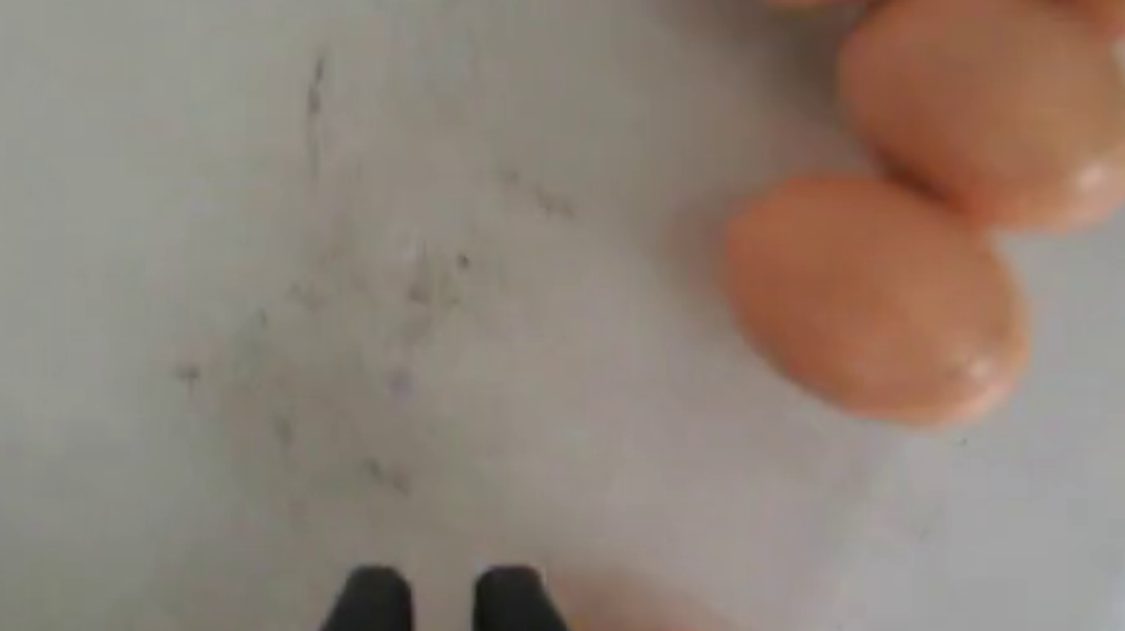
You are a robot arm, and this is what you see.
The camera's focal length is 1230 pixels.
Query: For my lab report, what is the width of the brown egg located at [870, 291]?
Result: About 4.0 centimetres, judging by the image.
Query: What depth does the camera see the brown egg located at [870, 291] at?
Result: I'd estimate 21.3 centimetres.
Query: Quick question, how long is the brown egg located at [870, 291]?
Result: That's around 5.6 centimetres.
